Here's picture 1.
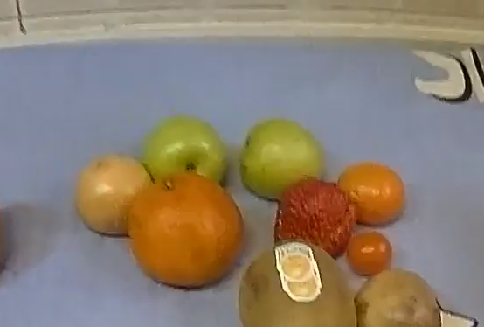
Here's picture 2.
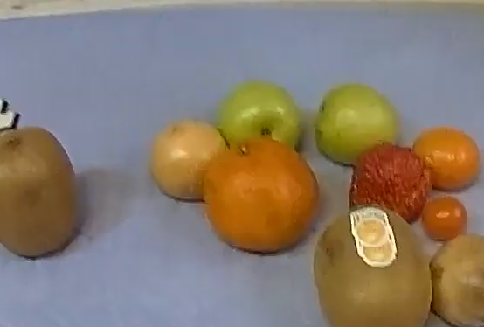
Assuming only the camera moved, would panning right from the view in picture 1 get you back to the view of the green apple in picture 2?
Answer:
No
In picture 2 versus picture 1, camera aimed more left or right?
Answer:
Left
